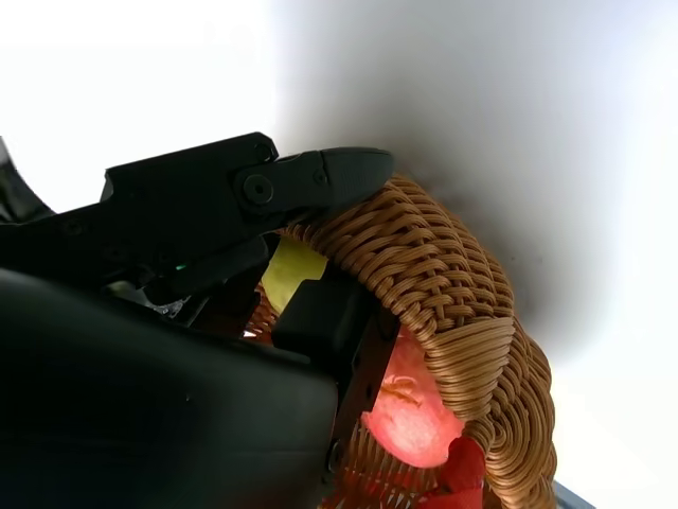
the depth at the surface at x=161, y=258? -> I'd say 0.074 metres.
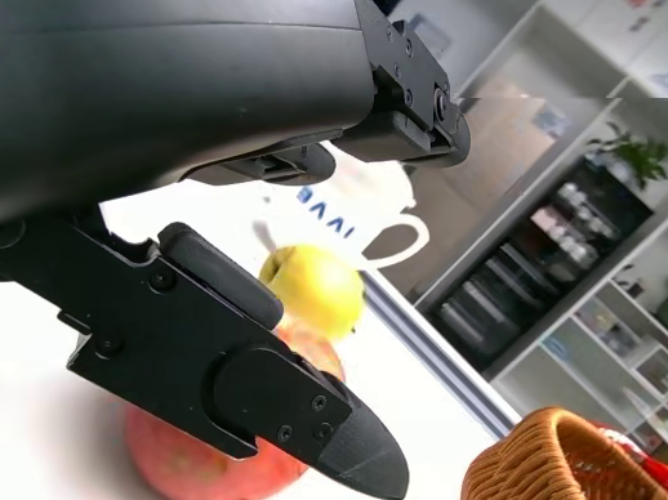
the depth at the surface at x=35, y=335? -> I'd say 0.213 metres.
